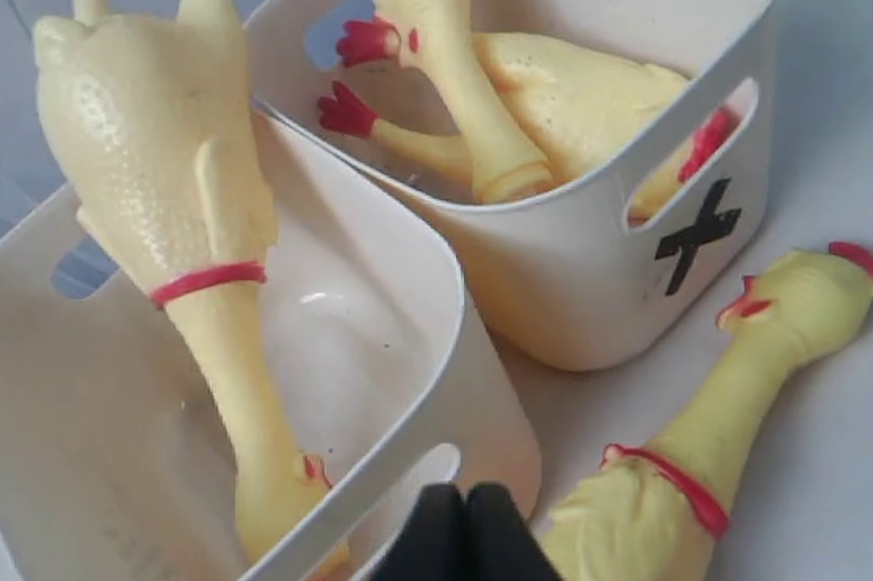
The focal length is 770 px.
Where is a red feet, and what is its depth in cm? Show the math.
Position in the image: (347, 116)
Opposite edges: (331, 130), (359, 101)
Size in pixels = sqrt((359 - 331)^2 + (130 - 101)^2) = 40 px
Physical size: about 2.4 cm
Depth = focal length * physical size / size in pixels = 770 * 2.4 / 40 = 46.2 cm
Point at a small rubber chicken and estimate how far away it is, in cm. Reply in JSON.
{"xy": [629, 541], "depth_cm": 25.9}
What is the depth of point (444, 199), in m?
0.458
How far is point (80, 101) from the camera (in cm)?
30.5
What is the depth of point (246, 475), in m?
0.340
